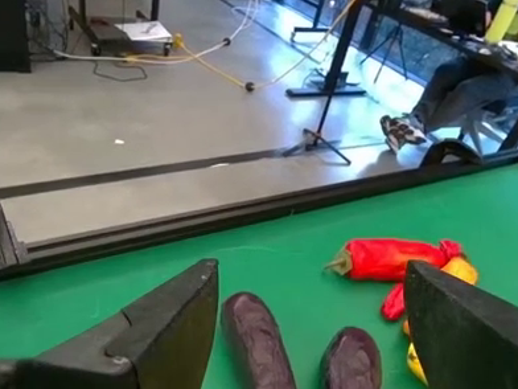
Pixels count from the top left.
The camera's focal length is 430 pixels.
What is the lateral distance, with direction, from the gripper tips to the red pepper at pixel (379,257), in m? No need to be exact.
About 0.10 metres to the right.
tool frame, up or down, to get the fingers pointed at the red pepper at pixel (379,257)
You'd move down.
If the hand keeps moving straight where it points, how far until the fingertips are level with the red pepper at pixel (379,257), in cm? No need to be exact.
26 centimetres more.
